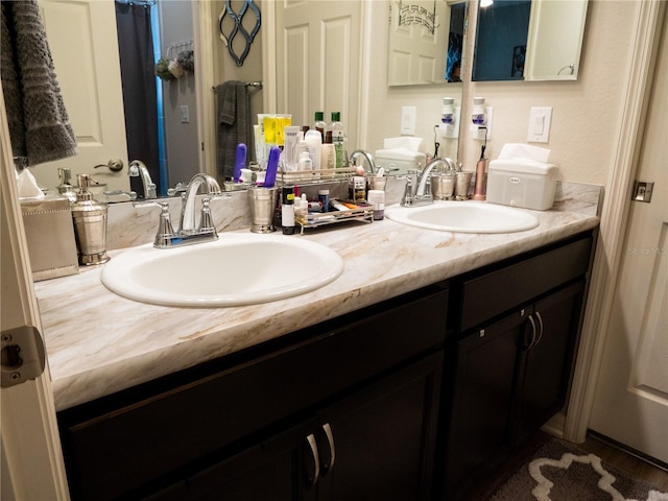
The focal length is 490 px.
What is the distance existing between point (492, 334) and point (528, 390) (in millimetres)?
417

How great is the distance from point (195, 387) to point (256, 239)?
55 centimetres

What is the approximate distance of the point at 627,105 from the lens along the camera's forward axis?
154 cm

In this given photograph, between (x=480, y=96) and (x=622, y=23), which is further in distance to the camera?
(x=480, y=96)

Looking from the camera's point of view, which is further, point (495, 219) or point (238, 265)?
point (495, 219)

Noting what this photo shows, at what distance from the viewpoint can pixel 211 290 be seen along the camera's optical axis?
1134mm

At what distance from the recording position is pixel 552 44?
66.2 inches

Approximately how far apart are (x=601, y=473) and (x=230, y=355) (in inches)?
60.6

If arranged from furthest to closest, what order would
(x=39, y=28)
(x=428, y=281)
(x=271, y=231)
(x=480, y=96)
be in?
1. (x=480, y=96)
2. (x=271, y=231)
3. (x=428, y=281)
4. (x=39, y=28)

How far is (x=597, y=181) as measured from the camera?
1.66 m

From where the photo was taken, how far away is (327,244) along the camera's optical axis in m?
1.23

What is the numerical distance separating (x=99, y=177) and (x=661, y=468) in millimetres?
2027

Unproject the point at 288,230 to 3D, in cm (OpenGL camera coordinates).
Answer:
(-12, 5, -130)

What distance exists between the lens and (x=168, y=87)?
119cm

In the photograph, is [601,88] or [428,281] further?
[601,88]

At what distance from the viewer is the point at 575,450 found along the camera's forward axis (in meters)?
1.81

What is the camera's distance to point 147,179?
1176 millimetres

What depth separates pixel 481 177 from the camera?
1895 mm

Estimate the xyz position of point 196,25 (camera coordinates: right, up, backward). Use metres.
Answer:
(-0.34, 0.56, -1.22)

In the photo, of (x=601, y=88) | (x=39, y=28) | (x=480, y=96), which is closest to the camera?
(x=39, y=28)

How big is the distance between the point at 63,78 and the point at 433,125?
1.32 meters

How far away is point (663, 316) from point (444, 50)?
48.3 inches

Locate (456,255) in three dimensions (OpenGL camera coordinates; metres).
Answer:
(0.29, -0.01, -1.17)
